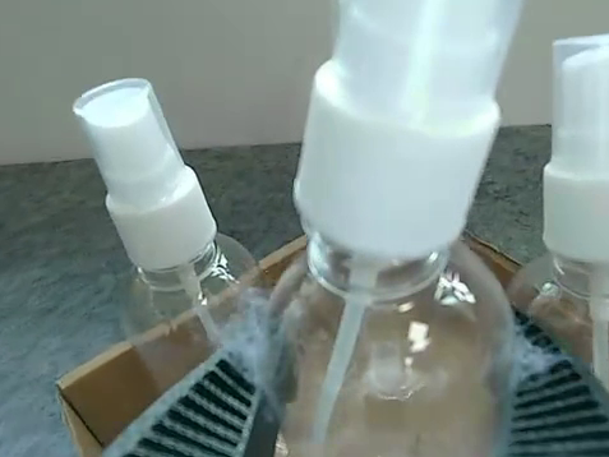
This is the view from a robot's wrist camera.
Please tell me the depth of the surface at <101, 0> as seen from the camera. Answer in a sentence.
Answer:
The camera is 34.9 centimeters from the surface at <101, 0>.
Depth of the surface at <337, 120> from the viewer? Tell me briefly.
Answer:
Estimated at 7.8 centimeters.
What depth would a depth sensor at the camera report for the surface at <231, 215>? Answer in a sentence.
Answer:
I'd estimate 36.0 centimeters.
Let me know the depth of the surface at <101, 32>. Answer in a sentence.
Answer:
The camera is 36.0 centimeters from the surface at <101, 32>.
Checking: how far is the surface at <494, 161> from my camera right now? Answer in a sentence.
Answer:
I'd estimate 34.9 centimeters.
